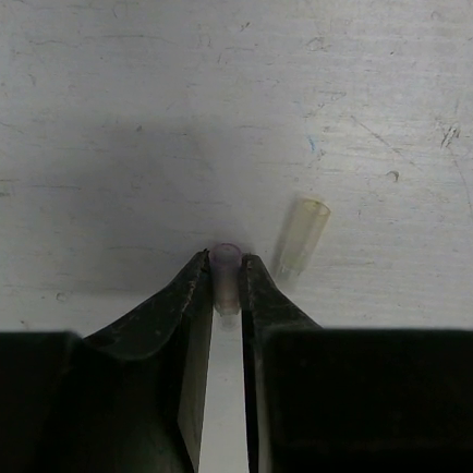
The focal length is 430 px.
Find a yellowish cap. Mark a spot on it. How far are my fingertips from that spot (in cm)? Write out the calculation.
Where the fingertips would meet: pixel (228, 263), depth ≈ 14.9 cm
Yellowish cap: pixel (300, 239), depth ≈ 14.6 cm
Forward = object depth - fingertip depth = 14.6 - 14.9 = -0.3 cm
Right of the fingertips ≈ 2.5 cm
Down from the fingertips ≈ -0.9 cm
Distance = sqrt(forward^2 + right^2 + down^2) = sqrt((-0.3)^2 + 2.5^2 + (-0.9)^2) = 2.7 cm
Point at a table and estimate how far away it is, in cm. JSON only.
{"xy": [65, 81], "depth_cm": 12.1}
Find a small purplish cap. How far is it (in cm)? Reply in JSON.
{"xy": [225, 258], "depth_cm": 14.9}
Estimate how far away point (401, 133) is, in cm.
12.9
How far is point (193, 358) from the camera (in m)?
0.095
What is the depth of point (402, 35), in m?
0.116
